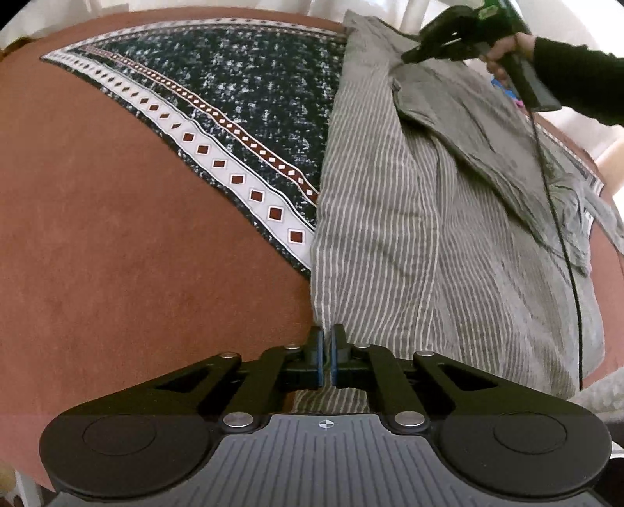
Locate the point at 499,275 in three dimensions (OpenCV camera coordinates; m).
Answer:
(0.132, 0.008, 0.193)

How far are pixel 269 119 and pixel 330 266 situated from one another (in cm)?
13.7

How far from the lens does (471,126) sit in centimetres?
26.6

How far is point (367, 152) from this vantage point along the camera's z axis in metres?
0.19

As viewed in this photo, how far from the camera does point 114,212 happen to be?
0.501ft

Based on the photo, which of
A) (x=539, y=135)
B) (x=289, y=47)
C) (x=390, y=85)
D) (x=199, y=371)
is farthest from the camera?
(x=539, y=135)

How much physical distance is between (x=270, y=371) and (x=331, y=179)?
0.457 ft

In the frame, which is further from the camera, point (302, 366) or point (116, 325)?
point (116, 325)

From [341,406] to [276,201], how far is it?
0.423 ft

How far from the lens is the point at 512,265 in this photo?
21.2 cm

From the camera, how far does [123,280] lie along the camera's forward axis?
140mm

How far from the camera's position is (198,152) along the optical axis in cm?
18.6

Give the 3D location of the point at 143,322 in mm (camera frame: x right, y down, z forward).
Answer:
(-98, 31, 136)

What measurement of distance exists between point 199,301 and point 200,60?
0.26 meters

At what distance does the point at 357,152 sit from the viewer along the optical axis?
19.1 centimetres

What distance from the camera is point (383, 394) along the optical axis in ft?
0.23

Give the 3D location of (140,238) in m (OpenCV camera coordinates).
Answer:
(-0.111, -0.016, 0.152)

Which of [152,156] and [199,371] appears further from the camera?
[152,156]

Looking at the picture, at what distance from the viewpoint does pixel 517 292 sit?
0.659ft

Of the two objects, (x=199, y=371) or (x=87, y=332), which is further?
(x=87, y=332)

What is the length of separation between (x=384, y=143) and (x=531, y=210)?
15.7 cm

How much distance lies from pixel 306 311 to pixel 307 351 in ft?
0.19

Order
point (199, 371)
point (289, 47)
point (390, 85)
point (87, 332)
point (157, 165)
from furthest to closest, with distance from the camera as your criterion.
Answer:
point (289, 47)
point (390, 85)
point (157, 165)
point (87, 332)
point (199, 371)
